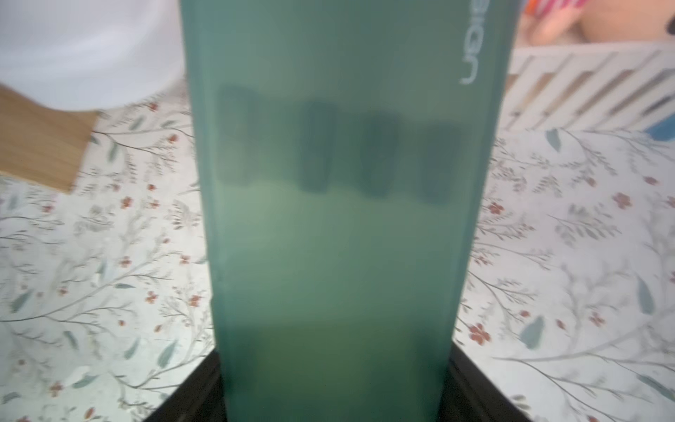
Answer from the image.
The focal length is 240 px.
more distant: the spot at (596,145) or the spot at (520,306) ... the spot at (596,145)
the spot at (539,147) distance to camera ... 281 millimeters
lens-to-spot at (603,217) distance ... 251 millimeters
